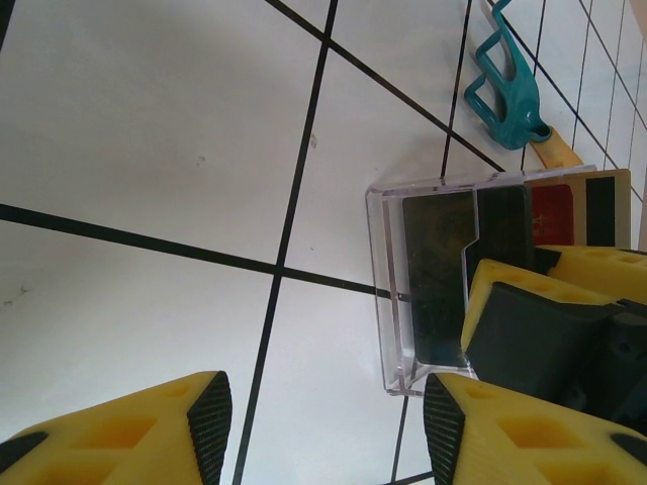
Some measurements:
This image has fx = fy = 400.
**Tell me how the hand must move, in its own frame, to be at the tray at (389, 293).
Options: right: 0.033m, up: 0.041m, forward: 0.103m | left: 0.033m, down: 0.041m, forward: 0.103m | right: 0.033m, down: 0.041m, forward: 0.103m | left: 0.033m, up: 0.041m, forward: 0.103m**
right: 0.033m, down: 0.041m, forward: 0.103m

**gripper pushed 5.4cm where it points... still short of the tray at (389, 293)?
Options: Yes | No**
Yes

